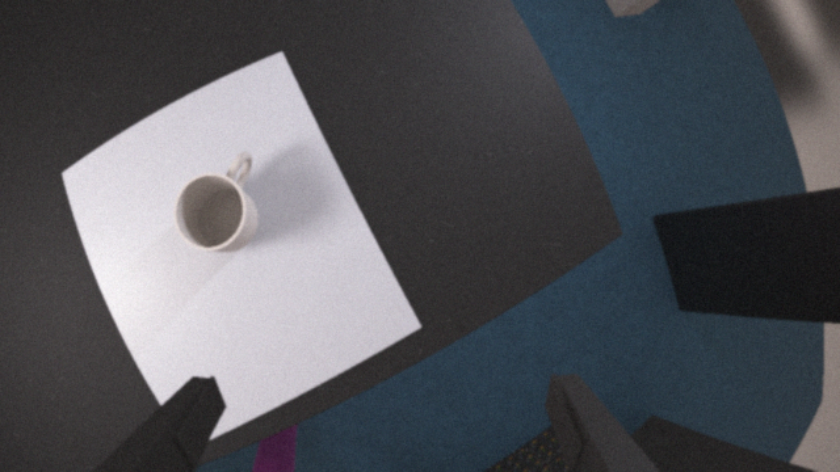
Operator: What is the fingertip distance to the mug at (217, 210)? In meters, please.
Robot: Roughly 0.387 meters.
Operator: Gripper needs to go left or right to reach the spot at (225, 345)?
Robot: Left, no doubt.
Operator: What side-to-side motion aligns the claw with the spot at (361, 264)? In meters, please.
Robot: Estimate: 0.054 meters left.
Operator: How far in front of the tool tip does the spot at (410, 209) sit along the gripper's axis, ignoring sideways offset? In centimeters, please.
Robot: 38.0 centimeters along the approach axis.
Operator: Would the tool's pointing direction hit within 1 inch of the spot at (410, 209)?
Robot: nope
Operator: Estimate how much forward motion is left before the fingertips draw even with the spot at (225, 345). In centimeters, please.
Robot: 25.9 centimeters more.
